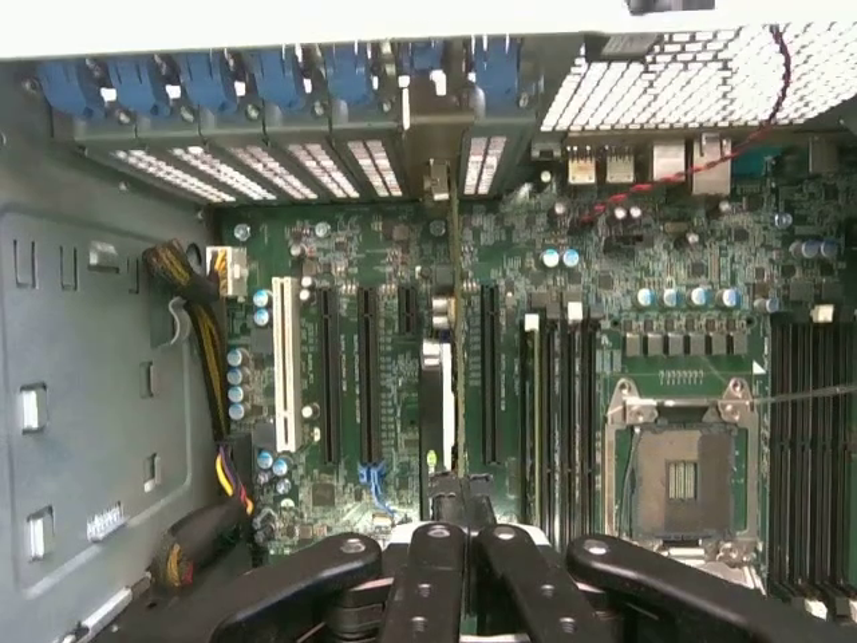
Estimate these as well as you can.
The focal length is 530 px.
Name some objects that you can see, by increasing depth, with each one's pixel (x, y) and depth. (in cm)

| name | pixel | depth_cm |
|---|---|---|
| blue plastic latch | [347, 67] | 14.1 |
| blue plastic latch | [497, 63] | 14.2 |
| blue plastic latch | [279, 81] | 14.5 |
| blue plastic latch | [138, 82] | 14.5 |
| blue plastic latch | [70, 87] | 14.5 |
| blue plastic latch | [208, 82] | 14.5 |
| blue plastic latch | [415, 56] | 14.8 |
| black power cable bundle | [168, 261] | 20.3 |
| black memory slot | [528, 347] | 25.5 |
| white expansion slot | [285, 290] | 25.6 |
| black memory slot | [490, 306] | 25.8 |
| black expansion slot | [407, 296] | 26.0 |
| black expansion slot | [812, 449] | 26.0 |
| black memory slot | [548, 348] | 26.0 |
| black memory slot | [367, 296] | 26.2 |
| black memory slot | [327, 299] | 26.3 |
| green motherboard | [647, 370] | 26.3 |
| black memory slot | [588, 418] | 26.3 |
| black memory slot | [569, 511] | 26.5 |

